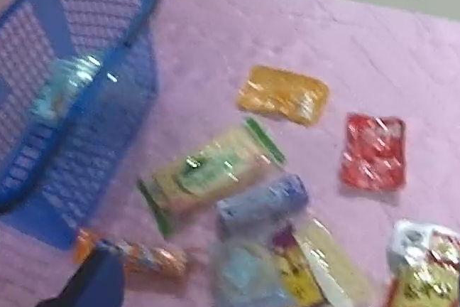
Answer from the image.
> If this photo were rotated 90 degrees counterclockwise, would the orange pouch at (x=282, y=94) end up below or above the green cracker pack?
above
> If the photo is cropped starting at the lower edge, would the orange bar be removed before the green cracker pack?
yes
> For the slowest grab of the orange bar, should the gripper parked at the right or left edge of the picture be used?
right
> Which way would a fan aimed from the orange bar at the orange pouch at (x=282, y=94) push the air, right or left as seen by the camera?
right
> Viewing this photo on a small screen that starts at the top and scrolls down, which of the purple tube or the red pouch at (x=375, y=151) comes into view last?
the purple tube
